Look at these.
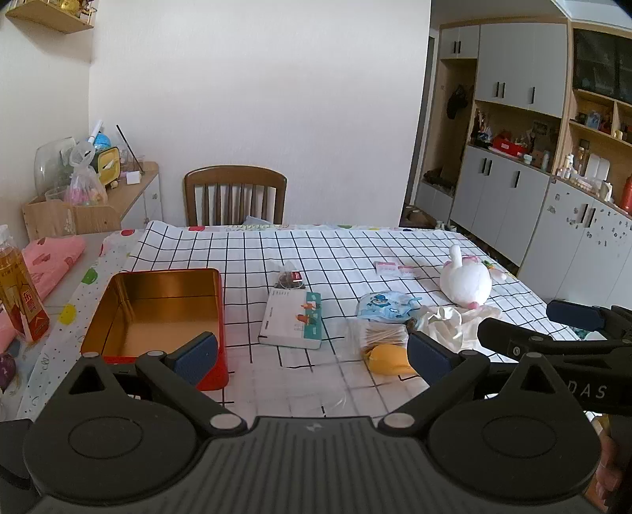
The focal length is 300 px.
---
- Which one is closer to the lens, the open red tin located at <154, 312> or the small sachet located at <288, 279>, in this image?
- the open red tin
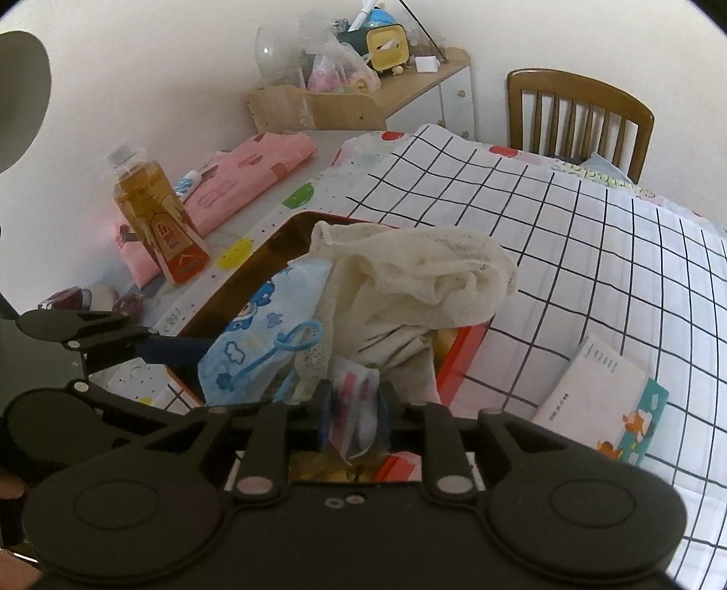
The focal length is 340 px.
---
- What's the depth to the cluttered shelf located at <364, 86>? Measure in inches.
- 24 inches
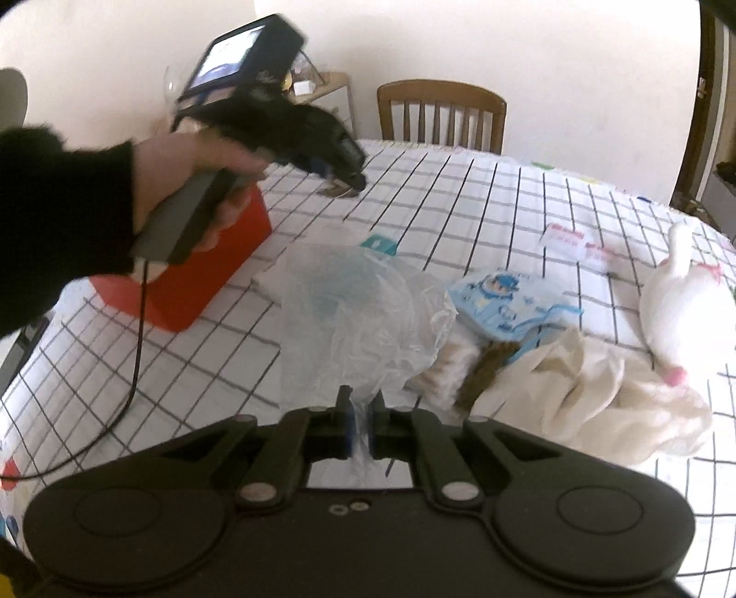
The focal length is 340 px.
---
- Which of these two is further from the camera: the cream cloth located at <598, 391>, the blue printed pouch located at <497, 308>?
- the blue printed pouch
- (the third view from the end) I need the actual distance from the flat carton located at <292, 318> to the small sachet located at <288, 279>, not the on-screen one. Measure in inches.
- 5 inches
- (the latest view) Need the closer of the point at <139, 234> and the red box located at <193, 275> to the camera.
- the point at <139, 234>
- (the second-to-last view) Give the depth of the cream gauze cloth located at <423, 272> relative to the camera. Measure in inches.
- 7 inches
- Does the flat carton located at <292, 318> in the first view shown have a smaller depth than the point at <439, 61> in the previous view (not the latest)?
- yes
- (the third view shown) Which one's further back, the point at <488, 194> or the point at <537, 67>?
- the point at <537, 67>
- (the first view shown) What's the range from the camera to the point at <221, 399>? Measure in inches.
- 12 inches
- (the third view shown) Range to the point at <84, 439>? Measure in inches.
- 9 inches
